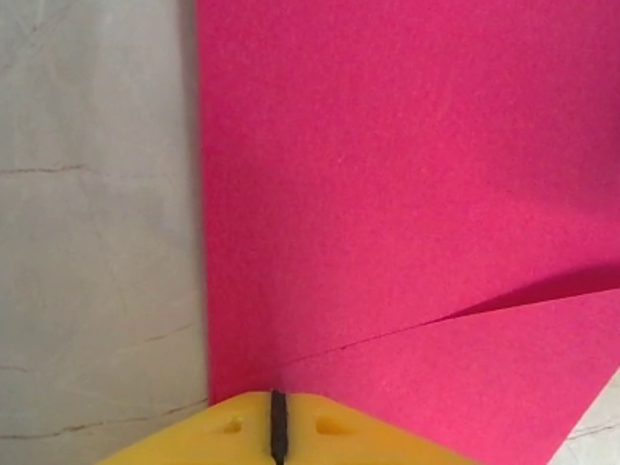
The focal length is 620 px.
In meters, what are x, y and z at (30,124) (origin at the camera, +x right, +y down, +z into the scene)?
(-0.032, -0.012, 0.070)

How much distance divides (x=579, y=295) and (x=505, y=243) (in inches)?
0.94

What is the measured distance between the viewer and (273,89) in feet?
0.271

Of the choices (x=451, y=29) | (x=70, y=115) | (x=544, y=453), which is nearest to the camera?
(x=70, y=115)

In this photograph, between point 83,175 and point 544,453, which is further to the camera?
point 544,453

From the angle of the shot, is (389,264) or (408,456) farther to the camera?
(389,264)

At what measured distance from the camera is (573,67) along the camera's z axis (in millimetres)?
108

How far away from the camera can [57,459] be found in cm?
8.2

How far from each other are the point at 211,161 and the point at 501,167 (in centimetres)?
5.1

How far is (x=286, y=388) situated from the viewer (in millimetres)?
96

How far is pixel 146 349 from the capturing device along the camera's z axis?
0.084 meters

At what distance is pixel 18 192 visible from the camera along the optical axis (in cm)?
7.1

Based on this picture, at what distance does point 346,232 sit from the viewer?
0.094 m

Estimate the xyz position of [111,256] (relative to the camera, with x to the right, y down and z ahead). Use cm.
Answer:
(-2.5, 0.3, 7.8)

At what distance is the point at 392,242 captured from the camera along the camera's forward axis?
98 millimetres

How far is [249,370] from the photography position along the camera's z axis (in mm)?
92

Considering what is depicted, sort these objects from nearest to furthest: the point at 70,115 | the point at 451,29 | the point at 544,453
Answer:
the point at 70,115, the point at 451,29, the point at 544,453

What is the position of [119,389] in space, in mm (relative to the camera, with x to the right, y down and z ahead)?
(-26, 21, 83)

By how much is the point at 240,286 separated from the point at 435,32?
47mm

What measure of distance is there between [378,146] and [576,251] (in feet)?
0.164

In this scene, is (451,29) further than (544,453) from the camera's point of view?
No

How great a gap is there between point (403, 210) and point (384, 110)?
0.016 m

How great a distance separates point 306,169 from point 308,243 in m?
0.011
